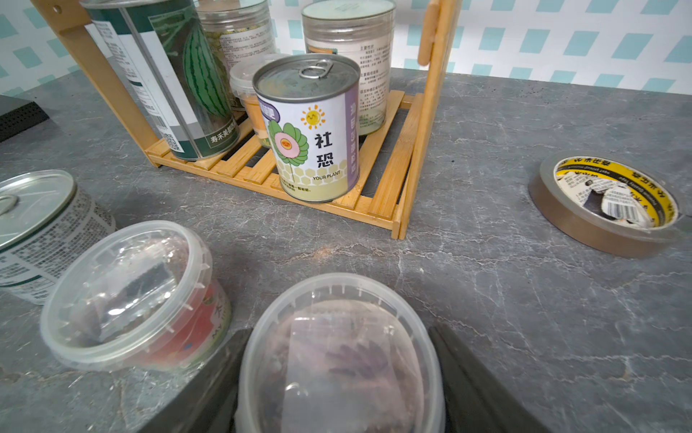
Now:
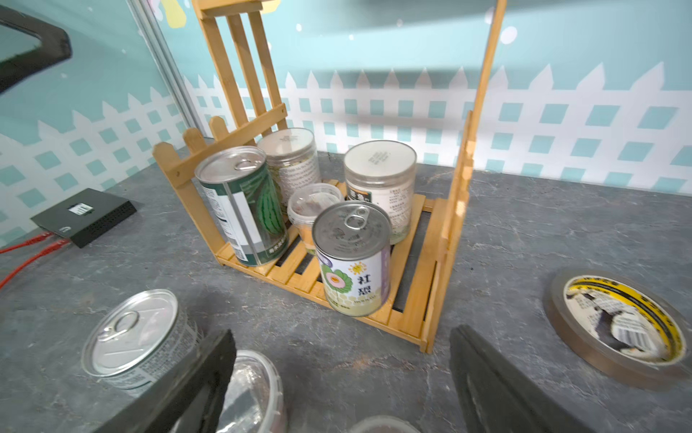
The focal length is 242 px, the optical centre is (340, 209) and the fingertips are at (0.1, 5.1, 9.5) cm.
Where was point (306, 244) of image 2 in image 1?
[260, 134]
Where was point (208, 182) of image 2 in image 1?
[97, 7]
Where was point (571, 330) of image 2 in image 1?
[560, 204]
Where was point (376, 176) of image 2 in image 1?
[343, 19]
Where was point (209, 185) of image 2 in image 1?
[99, 14]
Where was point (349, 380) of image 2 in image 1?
[308, 270]
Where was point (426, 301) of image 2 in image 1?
[400, 185]
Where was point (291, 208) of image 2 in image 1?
[233, 76]
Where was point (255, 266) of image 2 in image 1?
[195, 160]
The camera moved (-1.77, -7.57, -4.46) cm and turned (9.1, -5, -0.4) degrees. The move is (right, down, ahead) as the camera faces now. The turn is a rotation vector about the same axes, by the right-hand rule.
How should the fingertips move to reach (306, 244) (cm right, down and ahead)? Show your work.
Same point in image 1: (260, 134)
Lens distortion: small, but non-square pixels can throw off triangulation
Depth ≈ 31.2 cm
Right of the camera ≈ -4.5 cm
Down from the camera ≈ 4.2 cm
From the fingertips = (right, down, depth) - fingertips = (-4.5, 4.2, 31.2) - (0.1, 5.1, 9.5) = (-4.6, -0.9, 21.7) cm
If I closed now, would that point be between the fingertips? no
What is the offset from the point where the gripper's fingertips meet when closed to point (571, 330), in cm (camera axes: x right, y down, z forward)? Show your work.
Same point in image 1: (560, 204)
Lens distortion: small, but non-square pixels can throw off triangulation
Depth ≈ 22.2 cm
Right of the camera ≈ 21.2 cm
Down from the camera ≈ 10.3 cm
From the fingertips = (right, down, depth) - fingertips = (21.2, 10.3, 22.2) - (0.1, 5.1, 9.5) = (21.1, 5.2, 12.7) cm
If I closed now, would that point be between the fingertips? no
